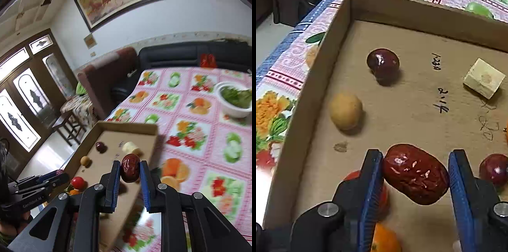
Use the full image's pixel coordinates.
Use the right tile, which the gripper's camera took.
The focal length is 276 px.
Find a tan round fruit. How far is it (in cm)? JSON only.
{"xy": [346, 111], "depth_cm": 20.2}
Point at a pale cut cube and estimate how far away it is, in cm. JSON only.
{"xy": [483, 79], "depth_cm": 24.7}
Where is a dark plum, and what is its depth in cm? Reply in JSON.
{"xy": [498, 169], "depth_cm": 19.4}
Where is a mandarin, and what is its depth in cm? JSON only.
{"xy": [383, 250], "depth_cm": 14.0}
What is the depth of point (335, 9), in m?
0.312
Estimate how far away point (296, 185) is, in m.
0.177
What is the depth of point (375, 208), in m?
0.092
